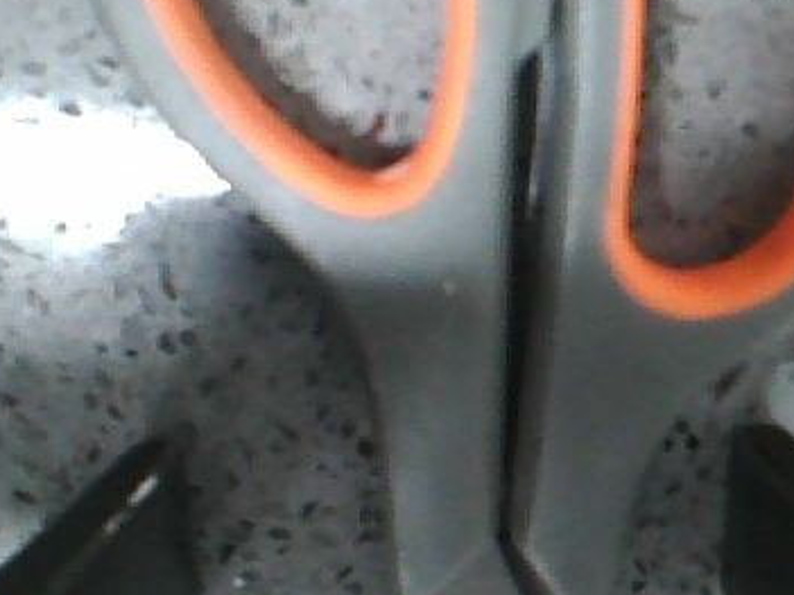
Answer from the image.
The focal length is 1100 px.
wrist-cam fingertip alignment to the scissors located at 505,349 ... Right by 5 mm / up by 18 mm.
